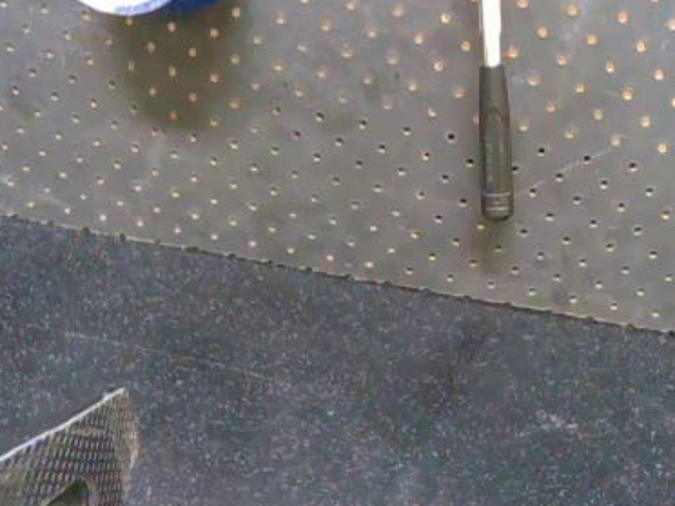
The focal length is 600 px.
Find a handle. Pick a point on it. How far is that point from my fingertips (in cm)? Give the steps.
Where the fingertips would meet: pixel (412, 395), depth ≈ 9.9 cm
Handle: pixel (492, 73), depth ≈ 30.6 cm
Forward = object depth - fingertip depth = 30.6 - 9.9 = 20.7 cm
Right of the fingertips ≈ 4.2 cm
Down from the fingertips ≈ -10.2 cm
Total distance = √(forward² + right² + down²) = √(20.7² + 4.2² + (-10.2)²) = 23.5 cm
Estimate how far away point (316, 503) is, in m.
0.246
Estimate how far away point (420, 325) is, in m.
0.351
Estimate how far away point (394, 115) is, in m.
0.334
